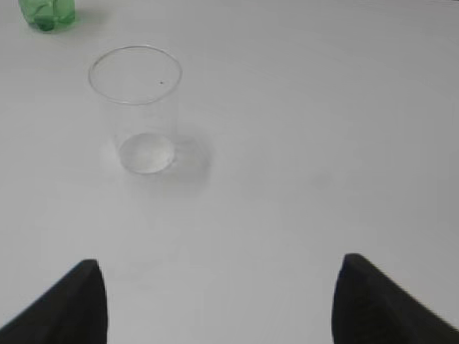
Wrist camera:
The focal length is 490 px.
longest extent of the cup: 10.8cm
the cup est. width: 6.2cm
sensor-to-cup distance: 43.6cm
